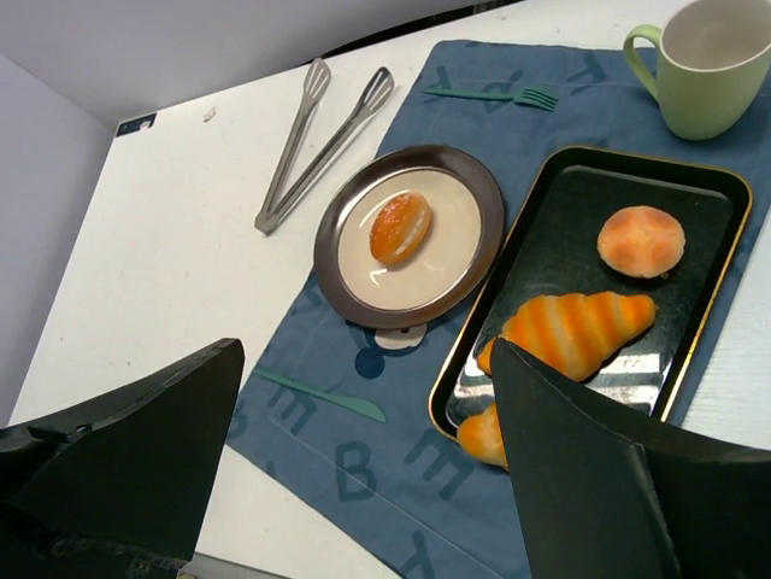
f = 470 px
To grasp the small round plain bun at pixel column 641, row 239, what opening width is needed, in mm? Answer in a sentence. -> The small round plain bun at pixel column 641, row 239 is roughly 66 mm across.
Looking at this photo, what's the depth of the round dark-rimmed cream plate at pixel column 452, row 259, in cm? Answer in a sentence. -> The depth of the round dark-rimmed cream plate at pixel column 452, row 259 is 49.8 cm.
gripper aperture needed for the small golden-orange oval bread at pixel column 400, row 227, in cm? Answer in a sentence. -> Edge to edge, the small golden-orange oval bread at pixel column 400, row 227 spans 5.7 cm.
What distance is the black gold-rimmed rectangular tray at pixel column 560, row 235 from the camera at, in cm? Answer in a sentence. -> The black gold-rimmed rectangular tray at pixel column 560, row 235 sits 46.7 cm from the camera.
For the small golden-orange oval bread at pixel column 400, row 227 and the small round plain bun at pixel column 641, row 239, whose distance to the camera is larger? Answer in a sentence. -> In this photo, of the small golden-orange oval bread at pixel column 400, row 227 and the small round plain bun at pixel column 641, row 239, the more distant one is the small golden-orange oval bread.
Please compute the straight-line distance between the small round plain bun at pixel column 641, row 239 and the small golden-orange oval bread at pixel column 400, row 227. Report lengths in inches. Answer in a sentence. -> The vector from the small round plain bun at pixel column 641, row 239 to the small golden-orange oval bread at pixel column 400, row 227 has a length of 9.0 in.
